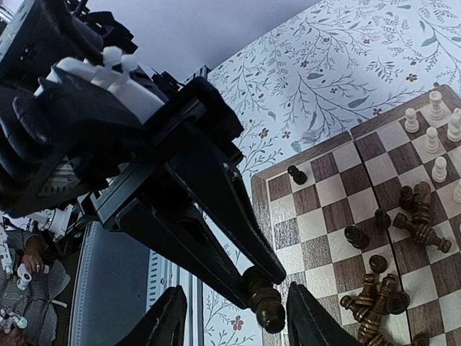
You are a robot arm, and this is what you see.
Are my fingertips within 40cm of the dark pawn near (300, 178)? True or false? True
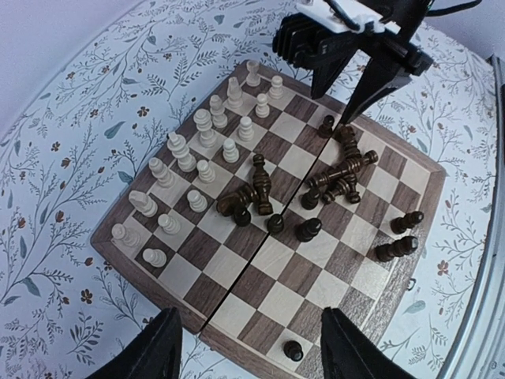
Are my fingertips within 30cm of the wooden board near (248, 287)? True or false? True
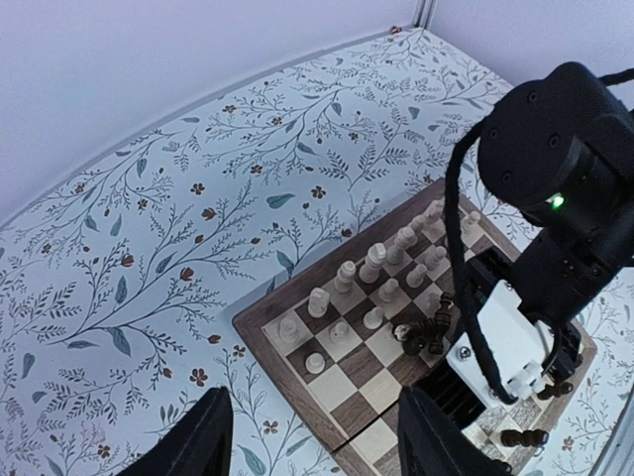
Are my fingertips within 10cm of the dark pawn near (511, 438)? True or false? False
